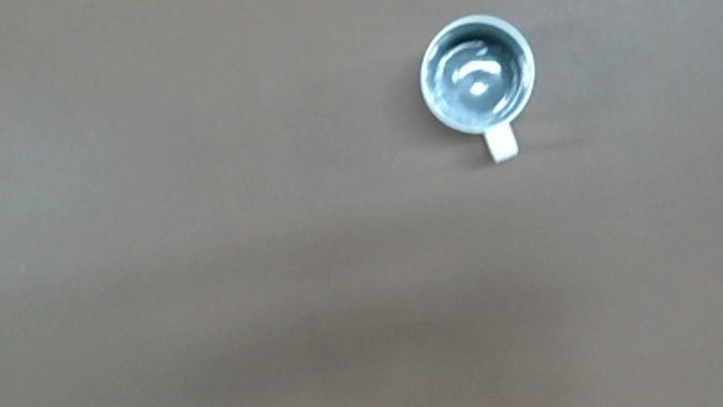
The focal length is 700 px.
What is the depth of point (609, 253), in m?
0.611
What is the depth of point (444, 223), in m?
0.620
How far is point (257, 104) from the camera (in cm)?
62.2
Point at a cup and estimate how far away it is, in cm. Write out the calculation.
Pixel: (478, 69)
Opposite edges: (464, 132), (491, 17)
Apparent size = sqrt((491 - 464)^2 + (132 - 17)^2) = 118 px
Real size: about 8.9 cm
Depth = focal length * real size / apparent size = 700 * 8.9 / 118 = 52.8 cm
